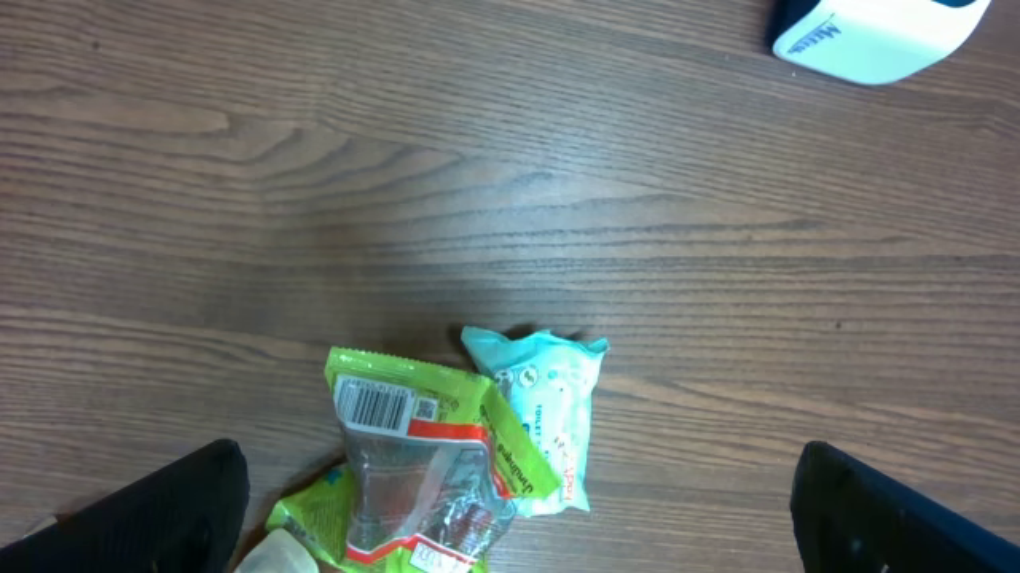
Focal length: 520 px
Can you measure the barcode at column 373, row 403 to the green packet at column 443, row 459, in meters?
The distance is about 0.047m.
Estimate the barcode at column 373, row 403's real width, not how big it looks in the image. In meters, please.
0.023m, roughly.
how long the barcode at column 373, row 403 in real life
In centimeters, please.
Estimated 3.4cm.
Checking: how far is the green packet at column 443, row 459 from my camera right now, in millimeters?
Somewhere near 259mm.
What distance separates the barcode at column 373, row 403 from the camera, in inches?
Maybe 9.6in.
